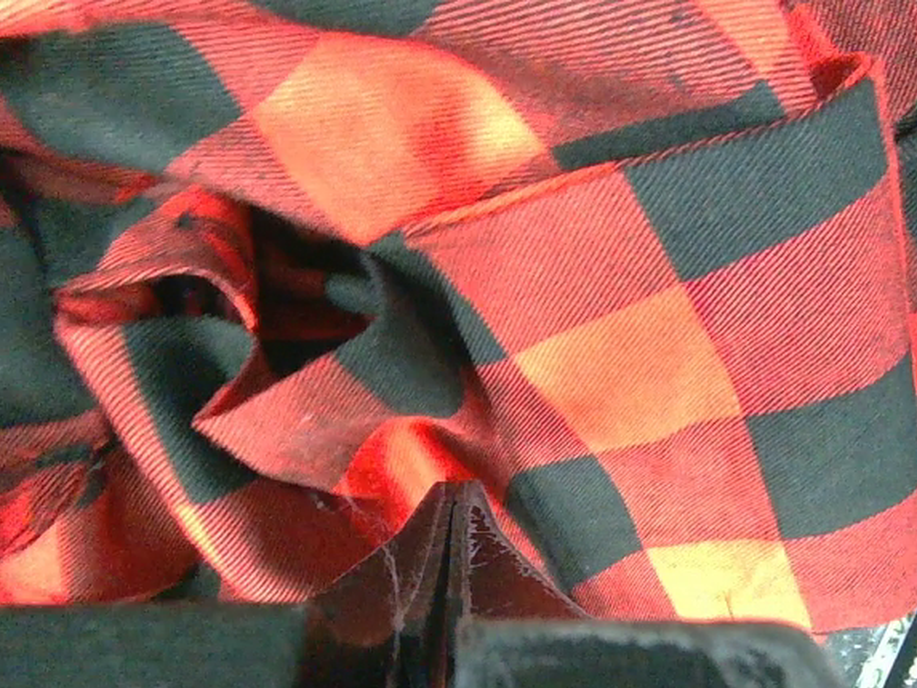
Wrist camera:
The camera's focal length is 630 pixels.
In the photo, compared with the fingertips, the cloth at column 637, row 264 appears higher.
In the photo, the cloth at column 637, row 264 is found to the right of the gripper.
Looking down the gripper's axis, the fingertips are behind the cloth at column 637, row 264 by 11 mm.
